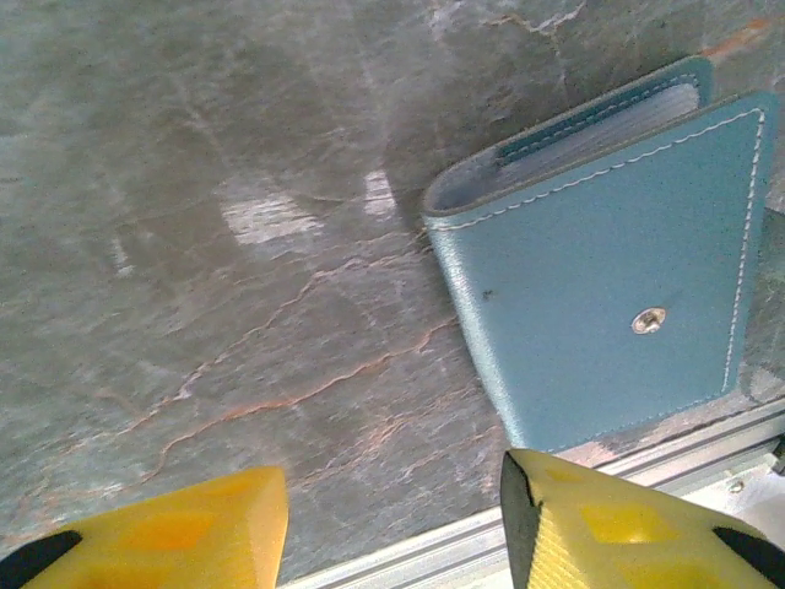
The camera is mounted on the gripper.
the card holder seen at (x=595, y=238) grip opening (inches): 2.8
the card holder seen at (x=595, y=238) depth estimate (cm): 10.5
